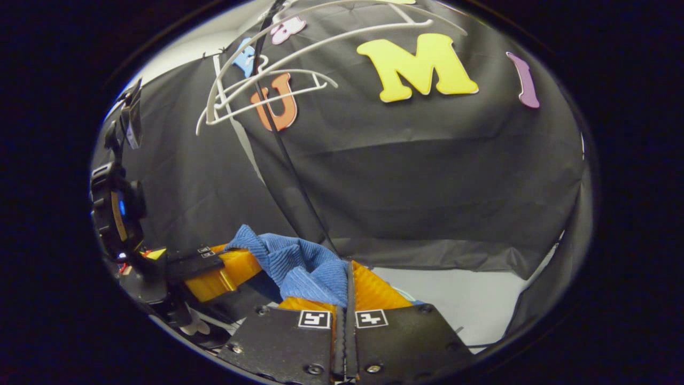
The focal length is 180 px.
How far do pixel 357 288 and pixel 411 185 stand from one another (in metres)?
0.601

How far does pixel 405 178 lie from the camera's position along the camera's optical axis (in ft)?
2.045

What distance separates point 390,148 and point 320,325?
2.013 feet

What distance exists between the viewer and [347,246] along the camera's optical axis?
101.5 cm

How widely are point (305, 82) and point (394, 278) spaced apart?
3.756 feet

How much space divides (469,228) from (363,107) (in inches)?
28.77

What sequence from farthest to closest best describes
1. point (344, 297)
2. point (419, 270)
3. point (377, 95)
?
point (419, 270), point (377, 95), point (344, 297)

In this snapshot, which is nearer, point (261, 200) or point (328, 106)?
point (328, 106)

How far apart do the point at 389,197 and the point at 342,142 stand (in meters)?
0.321

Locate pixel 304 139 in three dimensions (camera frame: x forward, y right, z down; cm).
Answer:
(71.2, -17.5, -28.9)

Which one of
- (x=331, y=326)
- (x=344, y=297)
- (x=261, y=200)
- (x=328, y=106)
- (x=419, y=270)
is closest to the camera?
(x=331, y=326)

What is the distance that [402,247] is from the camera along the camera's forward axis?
84.7cm

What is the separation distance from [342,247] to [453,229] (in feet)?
2.156

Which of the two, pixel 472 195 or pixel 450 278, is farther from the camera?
pixel 450 278

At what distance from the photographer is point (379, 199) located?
732mm

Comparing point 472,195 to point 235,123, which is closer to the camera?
point 472,195

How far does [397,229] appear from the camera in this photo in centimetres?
79.3

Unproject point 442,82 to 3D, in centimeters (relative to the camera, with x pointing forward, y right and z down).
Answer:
(34.6, 30.8, -40.7)

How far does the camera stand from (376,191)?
0.715m

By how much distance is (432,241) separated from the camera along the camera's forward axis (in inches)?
30.03

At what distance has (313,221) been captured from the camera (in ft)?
3.419

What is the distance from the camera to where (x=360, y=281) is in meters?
0.105

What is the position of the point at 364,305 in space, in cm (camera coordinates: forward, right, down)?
(7.7, 1.2, 6.9)
